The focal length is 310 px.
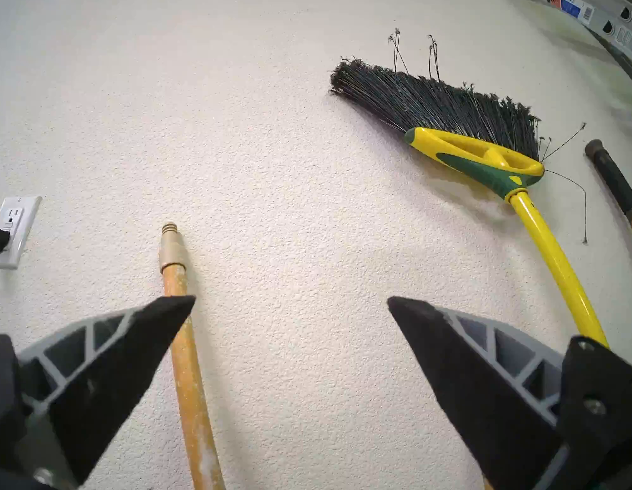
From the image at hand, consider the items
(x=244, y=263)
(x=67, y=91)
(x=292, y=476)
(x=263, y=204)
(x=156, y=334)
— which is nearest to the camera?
(x=156, y=334)

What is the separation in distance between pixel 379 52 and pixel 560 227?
48.7 cm

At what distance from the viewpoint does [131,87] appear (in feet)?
1.604

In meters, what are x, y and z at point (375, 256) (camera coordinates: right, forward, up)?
(0.078, 0.405, -0.016)

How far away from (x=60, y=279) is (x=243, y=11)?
694 mm

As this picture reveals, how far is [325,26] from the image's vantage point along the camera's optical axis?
638 mm

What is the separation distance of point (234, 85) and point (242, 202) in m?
0.256

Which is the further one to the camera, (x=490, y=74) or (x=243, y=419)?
(x=490, y=74)

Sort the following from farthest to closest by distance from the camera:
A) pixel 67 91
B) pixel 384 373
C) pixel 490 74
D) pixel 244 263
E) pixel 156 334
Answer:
pixel 490 74
pixel 67 91
pixel 244 263
pixel 384 373
pixel 156 334

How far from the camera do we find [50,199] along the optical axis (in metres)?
0.378

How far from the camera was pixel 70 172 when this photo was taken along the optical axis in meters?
0.400

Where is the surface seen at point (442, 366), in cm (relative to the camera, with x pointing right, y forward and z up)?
(3.4, 8.3, -3.3)

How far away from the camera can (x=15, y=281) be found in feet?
1.061

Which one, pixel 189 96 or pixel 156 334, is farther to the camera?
pixel 189 96

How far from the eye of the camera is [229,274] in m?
0.370

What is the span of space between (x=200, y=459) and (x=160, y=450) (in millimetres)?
93

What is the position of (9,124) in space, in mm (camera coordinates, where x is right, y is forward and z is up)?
(-562, 424, 215)

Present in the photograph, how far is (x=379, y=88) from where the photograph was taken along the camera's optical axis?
1.582ft

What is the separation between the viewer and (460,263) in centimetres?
41.7

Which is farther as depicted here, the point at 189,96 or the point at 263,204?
the point at 189,96

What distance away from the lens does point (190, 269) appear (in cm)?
36.6

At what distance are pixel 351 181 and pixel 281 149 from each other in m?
0.120

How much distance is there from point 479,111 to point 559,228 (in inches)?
9.07
